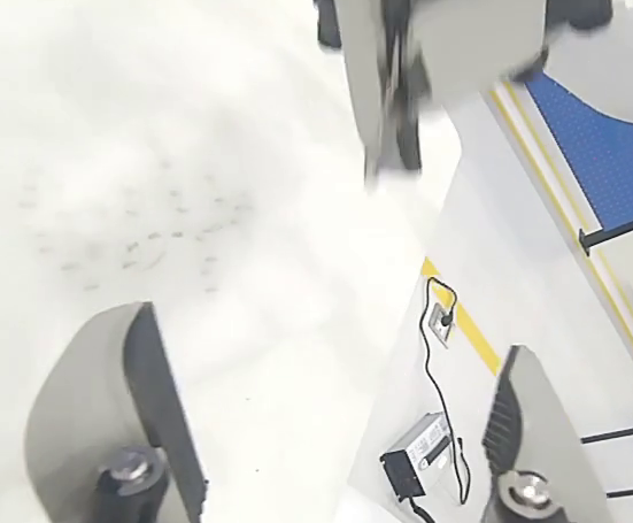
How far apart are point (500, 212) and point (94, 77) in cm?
265.0

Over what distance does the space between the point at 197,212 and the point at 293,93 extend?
0.534 ft

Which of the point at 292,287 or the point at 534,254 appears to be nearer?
the point at 292,287

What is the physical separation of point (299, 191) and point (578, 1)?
0.862 ft

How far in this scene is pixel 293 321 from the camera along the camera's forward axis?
35.9cm

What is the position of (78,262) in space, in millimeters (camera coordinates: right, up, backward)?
(-109, -1, -260)

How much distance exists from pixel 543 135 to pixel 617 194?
23.45 inches

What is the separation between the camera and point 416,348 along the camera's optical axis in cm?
179.7

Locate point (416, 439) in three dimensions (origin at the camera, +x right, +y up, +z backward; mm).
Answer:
(283, -499, -1491)

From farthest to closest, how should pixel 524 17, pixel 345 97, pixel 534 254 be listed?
pixel 534 254
pixel 345 97
pixel 524 17

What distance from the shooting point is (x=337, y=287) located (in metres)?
0.406

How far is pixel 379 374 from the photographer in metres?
0.415

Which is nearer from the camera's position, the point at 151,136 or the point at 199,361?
the point at 199,361

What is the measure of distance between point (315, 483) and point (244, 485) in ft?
0.194

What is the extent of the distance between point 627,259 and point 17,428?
4.012 m

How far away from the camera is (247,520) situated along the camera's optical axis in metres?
0.280

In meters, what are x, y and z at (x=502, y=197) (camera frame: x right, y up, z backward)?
(0.947, 0.327, -2.838)

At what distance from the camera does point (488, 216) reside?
2.615 meters

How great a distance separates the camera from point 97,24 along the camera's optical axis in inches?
12.81

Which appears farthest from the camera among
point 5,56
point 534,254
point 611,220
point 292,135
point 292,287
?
point 611,220

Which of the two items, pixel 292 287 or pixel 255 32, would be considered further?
pixel 255 32

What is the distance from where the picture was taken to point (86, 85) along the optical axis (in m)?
0.303

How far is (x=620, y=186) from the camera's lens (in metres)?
3.309
